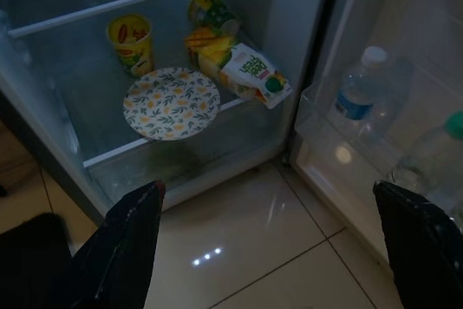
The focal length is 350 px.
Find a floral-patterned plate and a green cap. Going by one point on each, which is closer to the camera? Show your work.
Floral-patterned plate: at (172, 103), depth ≈ 54.4 cm
Green cap: at (462, 125), depth ≈ 37.7 cm
Compare the depths: 37.7 < 54.4
Closer: green cap
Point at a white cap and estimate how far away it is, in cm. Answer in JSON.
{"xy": [374, 55], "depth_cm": 41.4}
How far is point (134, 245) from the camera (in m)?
0.08
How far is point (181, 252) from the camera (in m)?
0.70
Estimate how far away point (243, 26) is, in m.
0.63
